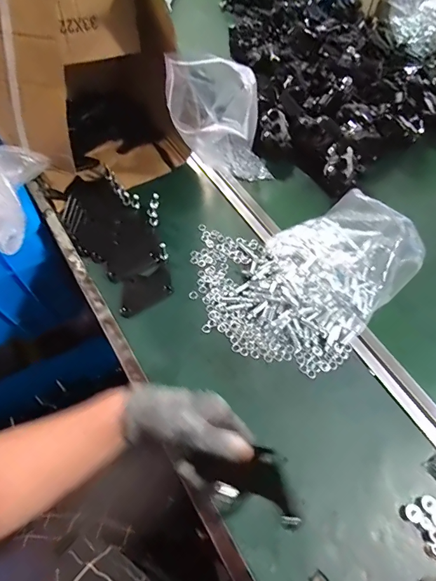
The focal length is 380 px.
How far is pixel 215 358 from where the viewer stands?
529 mm

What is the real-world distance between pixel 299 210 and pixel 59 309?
0.499 metres

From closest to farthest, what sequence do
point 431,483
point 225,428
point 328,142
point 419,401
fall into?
1. point 225,428
2. point 431,483
3. point 419,401
4. point 328,142

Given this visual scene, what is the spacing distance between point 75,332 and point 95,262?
48.9 centimetres

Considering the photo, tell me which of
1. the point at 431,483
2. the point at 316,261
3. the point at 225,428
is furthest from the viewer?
the point at 316,261

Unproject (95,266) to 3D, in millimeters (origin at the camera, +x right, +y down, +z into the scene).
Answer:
(-191, -38, 593)

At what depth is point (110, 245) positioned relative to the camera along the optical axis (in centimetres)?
60.5

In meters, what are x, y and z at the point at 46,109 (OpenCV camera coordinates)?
(-0.259, -0.275, 0.579)

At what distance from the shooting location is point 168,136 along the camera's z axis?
734 mm

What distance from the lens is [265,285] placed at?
57.7 cm

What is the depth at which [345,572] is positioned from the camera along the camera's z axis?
1.342ft

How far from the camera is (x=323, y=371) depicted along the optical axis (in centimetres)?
52.2

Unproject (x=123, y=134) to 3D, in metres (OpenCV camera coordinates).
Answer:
(-0.196, -0.324, 0.794)

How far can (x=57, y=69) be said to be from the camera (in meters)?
0.549

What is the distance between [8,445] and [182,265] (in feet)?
1.101

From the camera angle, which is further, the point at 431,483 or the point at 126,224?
the point at 126,224

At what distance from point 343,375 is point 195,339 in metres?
0.208

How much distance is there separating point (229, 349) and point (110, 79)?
549mm

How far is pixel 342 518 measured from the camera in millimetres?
434

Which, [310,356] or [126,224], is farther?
[126,224]

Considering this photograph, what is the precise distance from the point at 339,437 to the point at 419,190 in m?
0.527

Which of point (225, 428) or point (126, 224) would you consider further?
point (126, 224)

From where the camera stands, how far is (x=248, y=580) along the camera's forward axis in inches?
15.68
